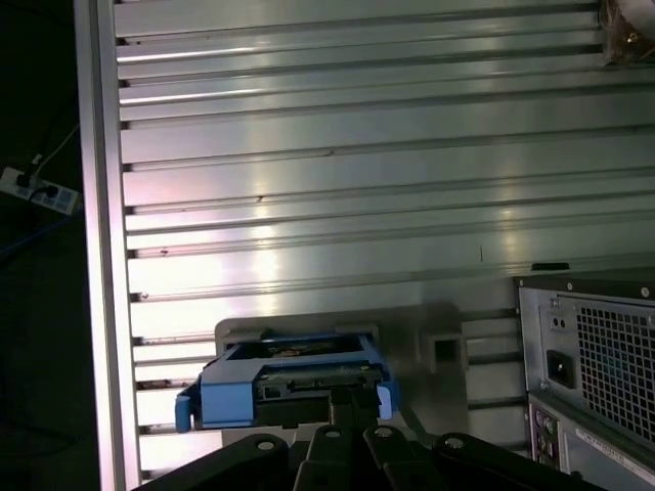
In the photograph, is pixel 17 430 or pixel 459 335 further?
pixel 17 430

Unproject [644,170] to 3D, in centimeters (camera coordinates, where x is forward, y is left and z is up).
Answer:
(37.3, -29.6, 7.4)

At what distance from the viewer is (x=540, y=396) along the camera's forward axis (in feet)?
1.10

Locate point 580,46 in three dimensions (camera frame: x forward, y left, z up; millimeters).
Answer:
(378, -241, 192)

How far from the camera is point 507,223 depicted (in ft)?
1.22

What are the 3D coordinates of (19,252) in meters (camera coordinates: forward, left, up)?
(1.196, 0.908, -0.006)

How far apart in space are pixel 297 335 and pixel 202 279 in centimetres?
10.1

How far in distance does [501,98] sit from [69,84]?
52.84 inches

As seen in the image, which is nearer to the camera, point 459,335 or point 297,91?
point 459,335

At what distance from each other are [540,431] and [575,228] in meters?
0.18

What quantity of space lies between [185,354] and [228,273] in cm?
8.3

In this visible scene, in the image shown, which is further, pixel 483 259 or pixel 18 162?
pixel 18 162

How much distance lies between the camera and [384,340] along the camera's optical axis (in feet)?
1.18

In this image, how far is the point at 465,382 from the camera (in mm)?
360

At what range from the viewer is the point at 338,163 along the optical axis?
0.37 meters

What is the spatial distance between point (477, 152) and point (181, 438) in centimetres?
37.5

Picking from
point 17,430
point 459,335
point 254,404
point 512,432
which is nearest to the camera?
point 254,404

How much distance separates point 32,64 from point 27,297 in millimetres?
718

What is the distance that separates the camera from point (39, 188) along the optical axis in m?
1.19

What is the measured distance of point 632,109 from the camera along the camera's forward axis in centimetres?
37.5

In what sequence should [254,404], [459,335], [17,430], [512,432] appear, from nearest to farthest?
[254,404] < [459,335] < [512,432] < [17,430]

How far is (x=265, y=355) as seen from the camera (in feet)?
0.95

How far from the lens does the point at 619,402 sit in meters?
0.26
